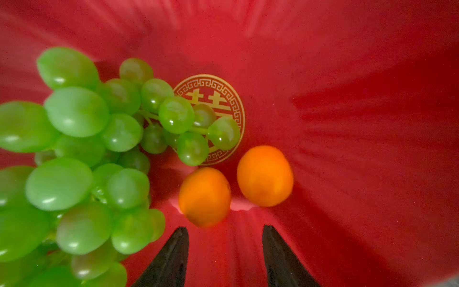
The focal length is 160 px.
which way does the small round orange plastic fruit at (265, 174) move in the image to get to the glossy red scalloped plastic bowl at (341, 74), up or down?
up
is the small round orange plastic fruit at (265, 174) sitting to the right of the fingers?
yes
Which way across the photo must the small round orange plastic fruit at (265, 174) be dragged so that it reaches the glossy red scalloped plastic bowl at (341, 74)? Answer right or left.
right
